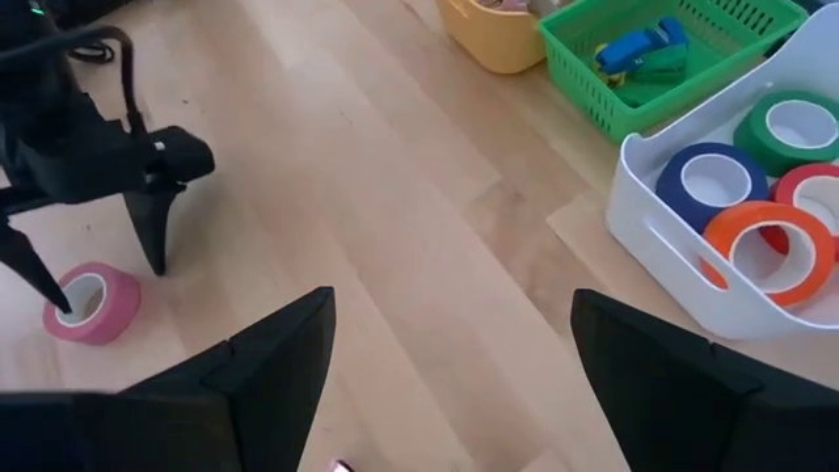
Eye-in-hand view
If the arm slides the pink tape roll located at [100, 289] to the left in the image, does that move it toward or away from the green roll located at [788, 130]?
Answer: away from
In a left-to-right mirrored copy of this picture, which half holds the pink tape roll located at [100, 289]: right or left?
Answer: right
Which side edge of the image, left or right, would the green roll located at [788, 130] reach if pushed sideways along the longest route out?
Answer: left
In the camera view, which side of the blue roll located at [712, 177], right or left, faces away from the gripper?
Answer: right
